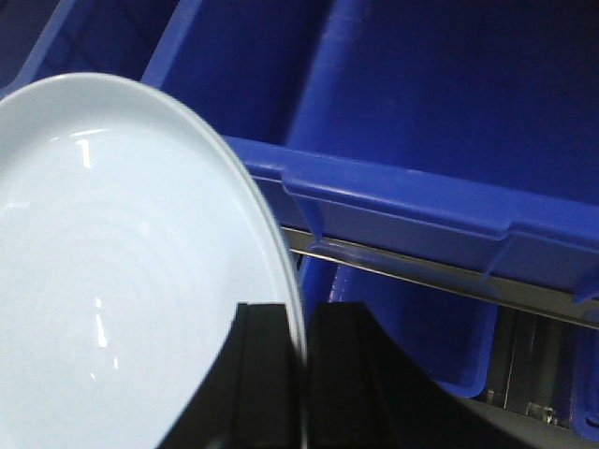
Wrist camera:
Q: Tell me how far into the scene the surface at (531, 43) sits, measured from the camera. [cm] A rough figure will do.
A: Estimated at 47 cm.
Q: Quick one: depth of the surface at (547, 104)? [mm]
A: It's roughly 438 mm from the lens.
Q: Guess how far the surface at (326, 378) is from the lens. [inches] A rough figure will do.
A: 3 in or so.
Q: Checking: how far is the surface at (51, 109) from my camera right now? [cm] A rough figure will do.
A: 16 cm, roughly.
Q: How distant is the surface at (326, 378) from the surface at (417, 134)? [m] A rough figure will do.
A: Around 0.40 m.
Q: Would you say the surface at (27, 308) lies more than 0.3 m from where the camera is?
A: no
